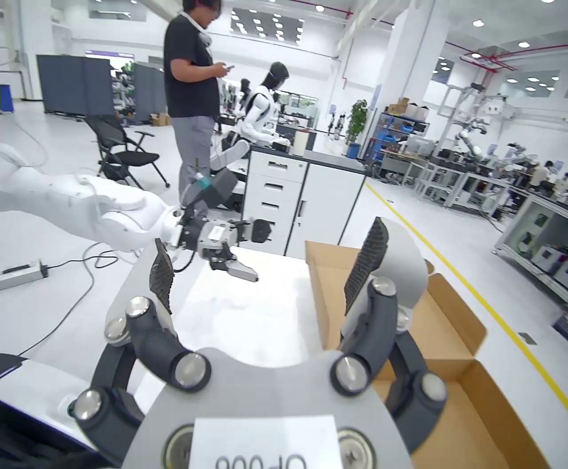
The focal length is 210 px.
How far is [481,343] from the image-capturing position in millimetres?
368

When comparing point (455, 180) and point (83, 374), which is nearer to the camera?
point (83, 374)

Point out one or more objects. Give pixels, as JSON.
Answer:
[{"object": "box", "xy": [324, 283]}]

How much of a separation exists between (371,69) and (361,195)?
411.1 centimetres

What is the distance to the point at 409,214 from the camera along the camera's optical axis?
3351 mm

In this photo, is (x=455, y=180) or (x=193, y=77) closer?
(x=193, y=77)

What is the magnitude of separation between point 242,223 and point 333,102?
6716 millimetres

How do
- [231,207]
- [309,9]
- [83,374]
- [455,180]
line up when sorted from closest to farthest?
[83,374] < [231,207] < [455,180] < [309,9]

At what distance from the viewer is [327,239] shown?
150.1 cm

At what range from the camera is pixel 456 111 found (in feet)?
13.46

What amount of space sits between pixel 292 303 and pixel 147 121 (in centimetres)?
571.3

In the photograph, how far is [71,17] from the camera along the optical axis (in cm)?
491.4

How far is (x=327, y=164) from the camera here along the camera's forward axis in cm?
127.9

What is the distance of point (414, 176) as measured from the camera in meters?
4.78

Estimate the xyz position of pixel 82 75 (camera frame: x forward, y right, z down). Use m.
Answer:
(4.105, -3.961, -3.087)

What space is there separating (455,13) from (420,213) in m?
4.58

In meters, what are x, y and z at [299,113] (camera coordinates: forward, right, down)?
(6.068, 0.655, -3.204)

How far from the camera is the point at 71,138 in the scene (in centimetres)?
334.4
